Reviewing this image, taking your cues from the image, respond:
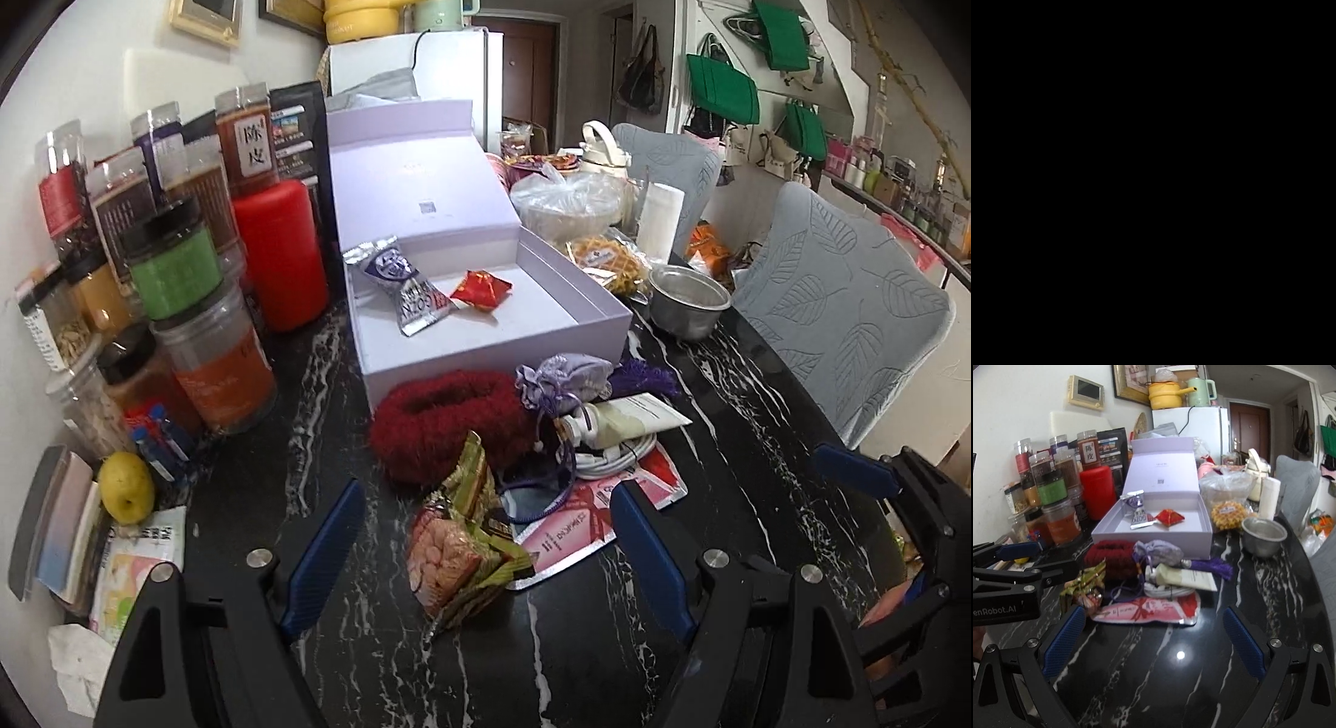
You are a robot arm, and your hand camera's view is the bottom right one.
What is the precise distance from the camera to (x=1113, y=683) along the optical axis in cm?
14.2

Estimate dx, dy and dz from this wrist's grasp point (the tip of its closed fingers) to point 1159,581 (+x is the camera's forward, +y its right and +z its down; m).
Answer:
(0.106, 0.006, 0.006)

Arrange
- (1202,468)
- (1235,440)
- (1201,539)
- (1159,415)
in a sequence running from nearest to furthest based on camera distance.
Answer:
(1201,539) → (1202,468) → (1159,415) → (1235,440)

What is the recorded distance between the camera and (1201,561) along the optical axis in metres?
0.297

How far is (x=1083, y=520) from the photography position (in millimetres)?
448

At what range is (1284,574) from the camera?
248mm

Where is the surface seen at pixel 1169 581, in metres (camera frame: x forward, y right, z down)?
(0.226, 0.021, 0.047)

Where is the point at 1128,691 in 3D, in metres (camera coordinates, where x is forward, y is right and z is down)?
(0.134, -0.028, 0.155)

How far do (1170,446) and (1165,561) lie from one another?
0.480m

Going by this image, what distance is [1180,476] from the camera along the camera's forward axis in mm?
480

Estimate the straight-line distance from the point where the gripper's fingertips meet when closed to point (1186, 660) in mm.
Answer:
99

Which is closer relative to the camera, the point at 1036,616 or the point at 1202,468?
the point at 1036,616

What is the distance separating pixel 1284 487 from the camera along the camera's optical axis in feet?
1.250

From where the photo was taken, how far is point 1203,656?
6.43 inches

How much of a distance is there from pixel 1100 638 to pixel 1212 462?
0.903 metres

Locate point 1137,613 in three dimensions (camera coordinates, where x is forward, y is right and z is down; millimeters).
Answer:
(217, -23, 89)

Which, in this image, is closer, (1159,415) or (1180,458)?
(1180,458)

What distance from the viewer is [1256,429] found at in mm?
2538

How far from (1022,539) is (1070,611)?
43.6cm

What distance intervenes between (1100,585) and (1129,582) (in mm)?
57

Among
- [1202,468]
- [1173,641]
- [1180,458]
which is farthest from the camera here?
[1202,468]

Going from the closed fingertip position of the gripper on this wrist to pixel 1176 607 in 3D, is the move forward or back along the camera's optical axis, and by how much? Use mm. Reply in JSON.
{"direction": "forward", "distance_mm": 90}

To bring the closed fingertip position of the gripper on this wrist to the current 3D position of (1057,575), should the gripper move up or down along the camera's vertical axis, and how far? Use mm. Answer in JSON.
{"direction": "up", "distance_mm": 22}

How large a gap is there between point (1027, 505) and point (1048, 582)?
1.420 feet

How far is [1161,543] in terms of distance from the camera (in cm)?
25.2

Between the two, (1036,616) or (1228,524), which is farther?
(1228,524)

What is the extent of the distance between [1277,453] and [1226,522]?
352.6cm
